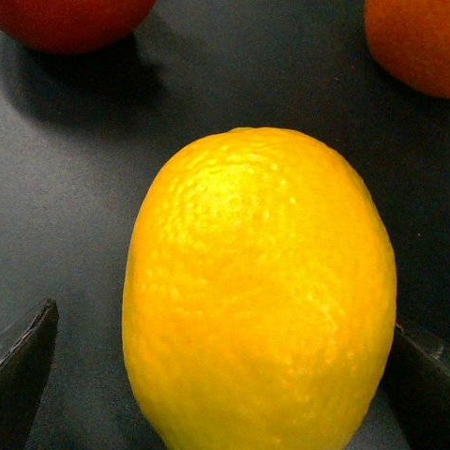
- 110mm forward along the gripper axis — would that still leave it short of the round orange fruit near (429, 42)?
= no
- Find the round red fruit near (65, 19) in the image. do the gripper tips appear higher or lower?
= lower
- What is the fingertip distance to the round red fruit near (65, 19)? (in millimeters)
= 105
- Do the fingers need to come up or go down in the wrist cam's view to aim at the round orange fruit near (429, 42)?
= up
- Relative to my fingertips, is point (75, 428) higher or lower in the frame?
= lower
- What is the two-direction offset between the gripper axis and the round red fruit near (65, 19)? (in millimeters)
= 45 left, then 69 up
